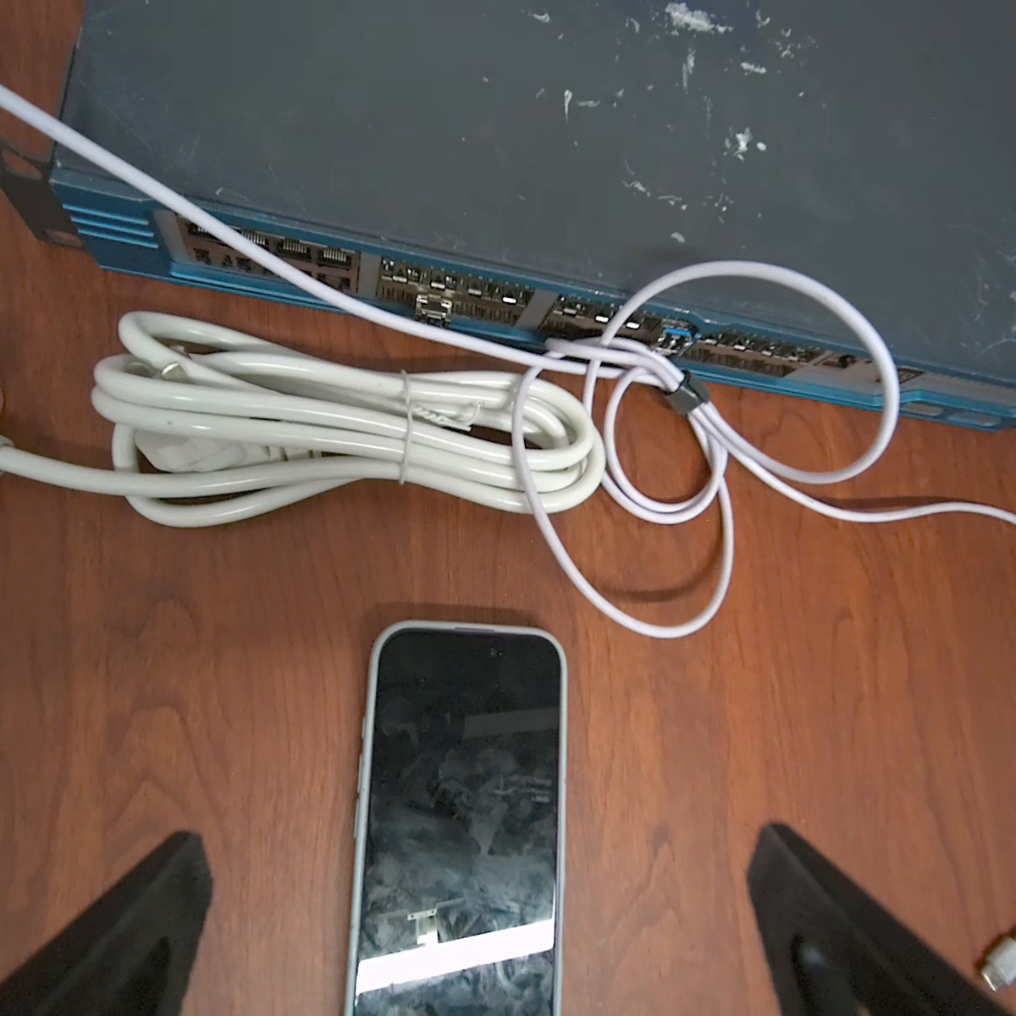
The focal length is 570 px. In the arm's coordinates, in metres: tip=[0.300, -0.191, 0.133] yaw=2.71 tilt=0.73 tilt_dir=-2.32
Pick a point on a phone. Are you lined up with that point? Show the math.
Phone: at (461, 774)
Going straight down, the gripper lands at: (401, 748)
Error right in the image: about 0.021 m
Error up in the image: about -0.010 m
Image right, in the arm's axes = (cos(yaw), sin(yaw)) = (cos(2.71), sin(2.71)) = (-0.908, 0.418)
Image up, in the arm's axes = (-sin(yaw), cos(yaw)) = (-0.418, -0.908)
Move = error right * image right + error up * image up = 0.021 * (-0.908, 0.418) + (-0.010) * (-0.418, -0.908) = (-0.015, 0.018) m
Target = tip + move = (0.300, -0.191) + (-0.015, 0.018) = (0.285, -0.173) m
Distance to move = sqrt((-0.015)^2 + 0.018^2) = 0.023 m
Lined up (within 0.02 m)? 0.023 >= 0.02, so no
